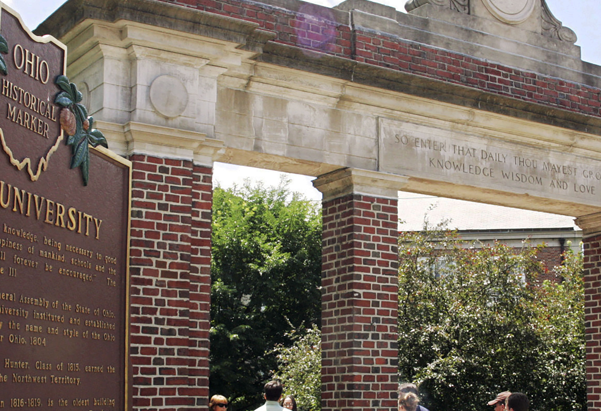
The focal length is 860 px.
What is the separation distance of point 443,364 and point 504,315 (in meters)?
1.71

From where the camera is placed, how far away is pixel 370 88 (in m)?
8.26

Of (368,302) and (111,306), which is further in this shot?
(368,302)

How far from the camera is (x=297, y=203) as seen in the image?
1239 inches

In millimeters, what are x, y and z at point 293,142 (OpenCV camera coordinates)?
(-66, -575, 7943)

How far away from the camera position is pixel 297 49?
25.7 ft

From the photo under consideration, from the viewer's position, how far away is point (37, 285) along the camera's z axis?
11.0 feet

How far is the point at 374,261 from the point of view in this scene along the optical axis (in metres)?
8.15

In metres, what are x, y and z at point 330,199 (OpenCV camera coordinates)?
(0.30, -0.06, 8.45)

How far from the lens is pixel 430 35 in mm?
9144

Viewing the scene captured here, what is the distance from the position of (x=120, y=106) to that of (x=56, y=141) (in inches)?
129

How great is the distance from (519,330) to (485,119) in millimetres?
8238

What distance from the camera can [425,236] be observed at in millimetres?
19001

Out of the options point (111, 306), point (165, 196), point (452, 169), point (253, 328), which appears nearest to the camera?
point (111, 306)

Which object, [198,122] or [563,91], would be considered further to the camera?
[563,91]

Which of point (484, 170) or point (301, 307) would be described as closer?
point (484, 170)

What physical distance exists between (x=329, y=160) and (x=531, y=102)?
103 inches

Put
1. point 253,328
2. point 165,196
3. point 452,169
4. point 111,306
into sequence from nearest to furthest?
1. point 111,306
2. point 165,196
3. point 452,169
4. point 253,328

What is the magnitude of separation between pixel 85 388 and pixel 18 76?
4.29ft

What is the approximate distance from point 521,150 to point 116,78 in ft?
15.4

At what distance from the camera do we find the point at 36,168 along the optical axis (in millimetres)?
3427

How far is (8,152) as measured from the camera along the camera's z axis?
3235 mm

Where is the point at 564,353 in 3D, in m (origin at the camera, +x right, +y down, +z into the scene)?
(5.12, 2.87, 16.44)
